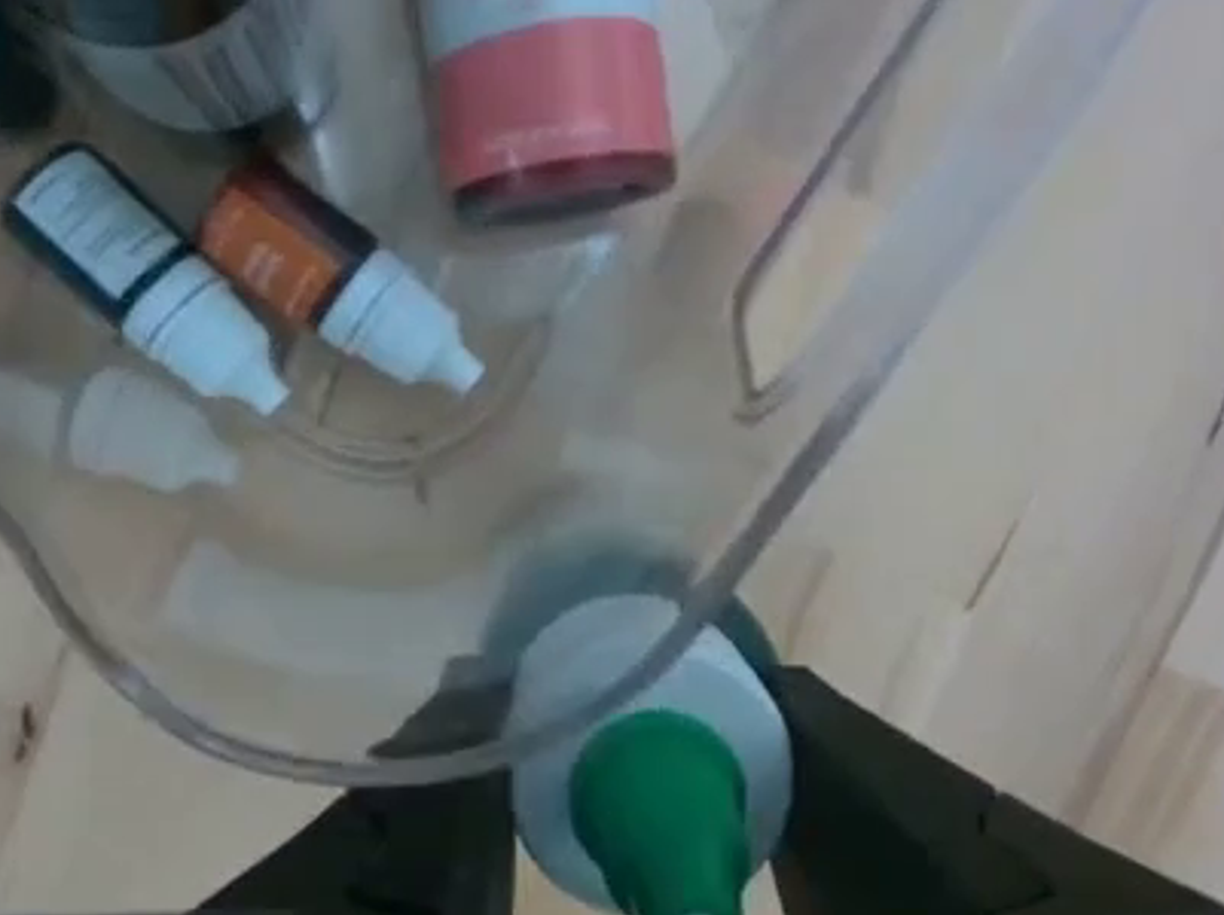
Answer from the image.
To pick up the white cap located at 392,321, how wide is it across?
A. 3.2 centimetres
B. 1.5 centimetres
B
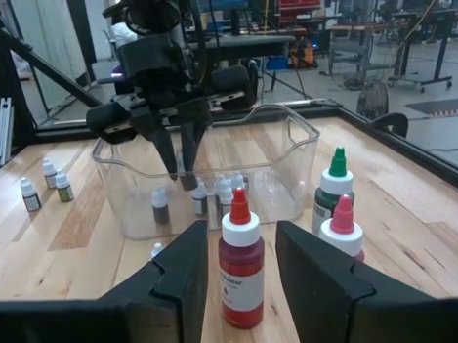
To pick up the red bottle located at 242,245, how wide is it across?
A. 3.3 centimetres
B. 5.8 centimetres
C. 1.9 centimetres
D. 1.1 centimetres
A
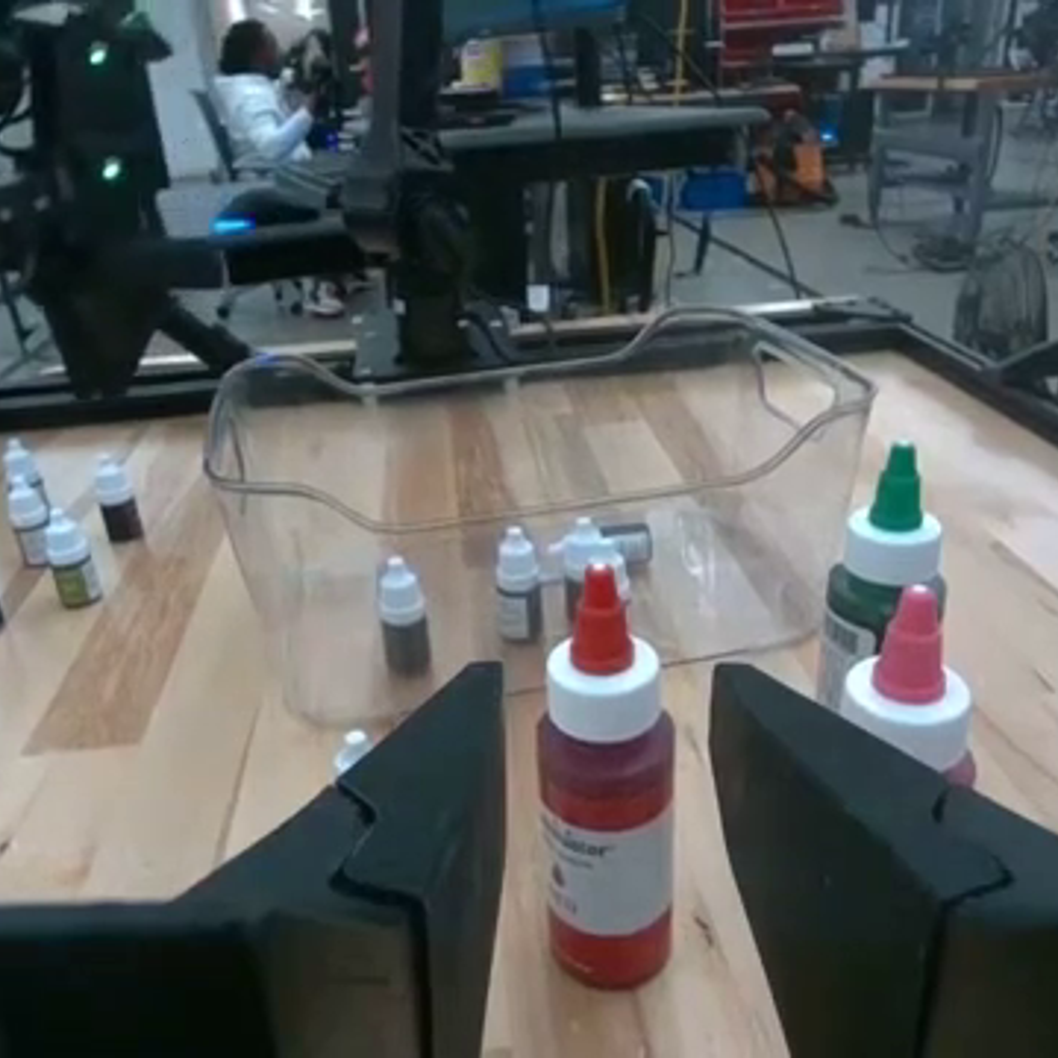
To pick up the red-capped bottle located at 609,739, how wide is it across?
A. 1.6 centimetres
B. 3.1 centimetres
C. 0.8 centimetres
B
